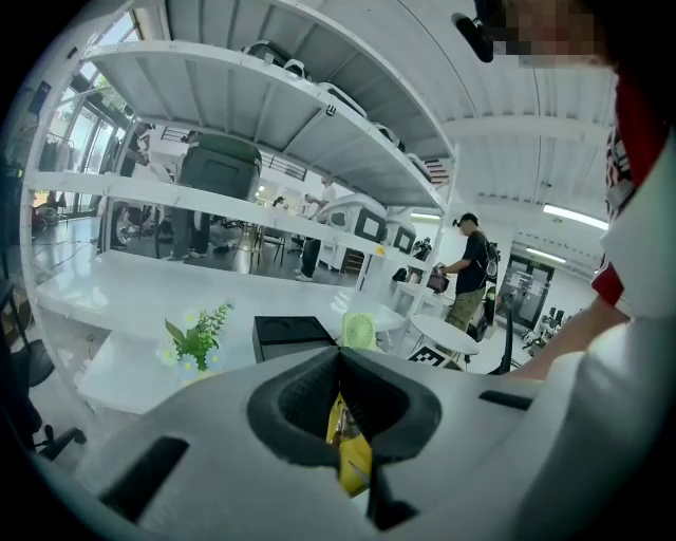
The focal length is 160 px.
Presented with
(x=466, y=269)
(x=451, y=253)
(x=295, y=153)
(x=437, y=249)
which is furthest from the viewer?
(x=451, y=253)

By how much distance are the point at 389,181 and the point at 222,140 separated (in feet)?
2.83

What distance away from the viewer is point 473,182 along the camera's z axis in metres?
2.29

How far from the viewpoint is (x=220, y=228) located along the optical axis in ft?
7.68

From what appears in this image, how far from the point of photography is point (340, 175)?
1.02 metres

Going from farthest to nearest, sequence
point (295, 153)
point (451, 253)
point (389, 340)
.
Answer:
point (451, 253)
point (389, 340)
point (295, 153)

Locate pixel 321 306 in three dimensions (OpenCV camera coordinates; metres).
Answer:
(-0.091, 0.221, 0.896)

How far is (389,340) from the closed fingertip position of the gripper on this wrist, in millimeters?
1274

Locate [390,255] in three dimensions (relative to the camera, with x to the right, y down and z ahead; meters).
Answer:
(0.248, -0.064, 0.724)

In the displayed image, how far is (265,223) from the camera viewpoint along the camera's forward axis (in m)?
0.39

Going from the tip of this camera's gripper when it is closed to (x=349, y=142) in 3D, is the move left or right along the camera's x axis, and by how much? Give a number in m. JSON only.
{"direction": "right", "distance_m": 0.042}

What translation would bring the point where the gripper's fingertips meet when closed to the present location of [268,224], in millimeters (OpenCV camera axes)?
(-193, -172, 290)

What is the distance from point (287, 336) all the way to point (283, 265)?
9.212ft

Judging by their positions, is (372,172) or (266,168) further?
(266,168)

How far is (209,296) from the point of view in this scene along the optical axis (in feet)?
1.89

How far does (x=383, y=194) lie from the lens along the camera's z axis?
1139mm

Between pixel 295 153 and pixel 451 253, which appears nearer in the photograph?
pixel 295 153

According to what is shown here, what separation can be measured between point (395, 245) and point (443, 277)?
1.10 m

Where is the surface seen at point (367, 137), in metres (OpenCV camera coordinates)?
(0.112, -0.497, 0.497)

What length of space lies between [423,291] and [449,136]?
223.3cm

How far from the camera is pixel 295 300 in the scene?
86.0 centimetres

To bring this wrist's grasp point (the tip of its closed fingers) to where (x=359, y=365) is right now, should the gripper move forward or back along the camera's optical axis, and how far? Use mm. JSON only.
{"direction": "back", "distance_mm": 25}

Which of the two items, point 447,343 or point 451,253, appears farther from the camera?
point 451,253

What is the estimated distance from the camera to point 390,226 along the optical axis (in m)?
0.94

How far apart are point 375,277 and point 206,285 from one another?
1310 mm

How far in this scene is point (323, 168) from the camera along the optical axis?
972 millimetres

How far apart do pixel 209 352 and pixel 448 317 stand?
77.38 inches
